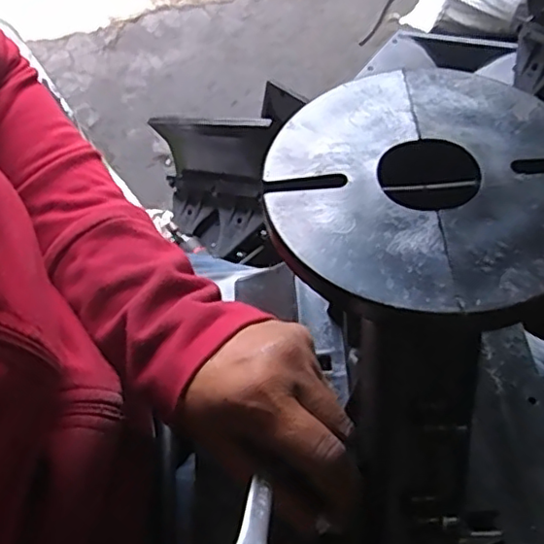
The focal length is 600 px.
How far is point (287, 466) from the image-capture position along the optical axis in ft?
0.867

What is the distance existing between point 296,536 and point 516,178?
0.187m

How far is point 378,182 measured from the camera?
221mm

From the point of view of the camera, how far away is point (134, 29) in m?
1.400

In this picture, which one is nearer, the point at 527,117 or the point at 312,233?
the point at 312,233

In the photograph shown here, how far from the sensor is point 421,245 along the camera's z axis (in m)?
0.205

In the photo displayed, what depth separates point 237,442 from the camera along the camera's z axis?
0.274 meters

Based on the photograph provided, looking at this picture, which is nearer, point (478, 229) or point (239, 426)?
point (478, 229)

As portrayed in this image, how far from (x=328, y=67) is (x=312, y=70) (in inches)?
1.35

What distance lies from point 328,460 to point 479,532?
96 millimetres

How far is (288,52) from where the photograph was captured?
1.331 metres

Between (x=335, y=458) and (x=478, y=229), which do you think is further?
(x=335, y=458)

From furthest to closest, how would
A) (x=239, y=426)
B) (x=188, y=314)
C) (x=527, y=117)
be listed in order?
(x=188, y=314) > (x=239, y=426) > (x=527, y=117)

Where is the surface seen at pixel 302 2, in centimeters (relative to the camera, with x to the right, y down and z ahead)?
(6.8, -61.9, 144.5)

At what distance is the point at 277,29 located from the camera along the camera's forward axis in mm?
1390

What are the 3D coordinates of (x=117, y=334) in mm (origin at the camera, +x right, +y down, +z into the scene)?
(-82, 33, 311)

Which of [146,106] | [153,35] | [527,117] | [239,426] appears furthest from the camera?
[153,35]

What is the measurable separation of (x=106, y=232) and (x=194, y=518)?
181 millimetres

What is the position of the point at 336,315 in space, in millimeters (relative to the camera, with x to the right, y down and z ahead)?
(38, 26, 357)

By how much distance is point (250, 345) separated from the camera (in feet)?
0.896

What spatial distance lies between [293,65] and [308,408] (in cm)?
114.4

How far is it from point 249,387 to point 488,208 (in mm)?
120

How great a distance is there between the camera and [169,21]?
1411mm
